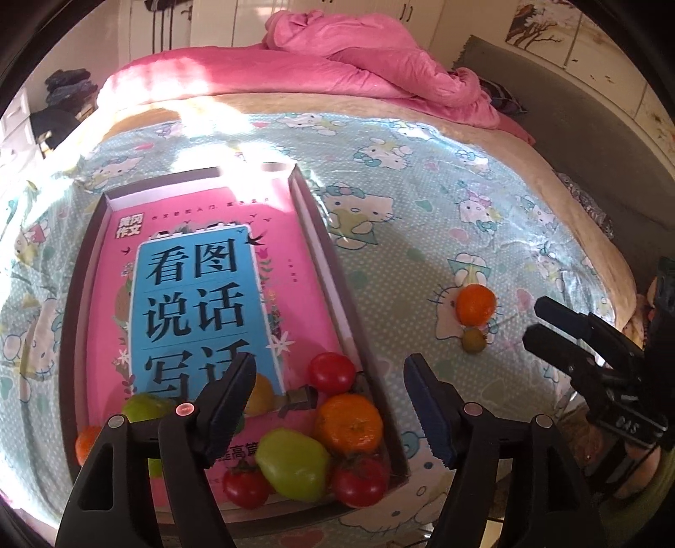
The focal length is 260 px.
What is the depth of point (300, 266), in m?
0.21
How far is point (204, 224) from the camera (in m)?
0.22
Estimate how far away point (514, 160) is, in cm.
60.8
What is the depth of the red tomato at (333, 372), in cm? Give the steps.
Real span ≈ 2.9 cm
Edges: (309, 378), (355, 368)
Span in the image = √((355 − 309)² + (378 − 368)²) = 47 px
Depth = focal length × real span / span in the image = 260 × 2.9 / 47 = 16.0 cm
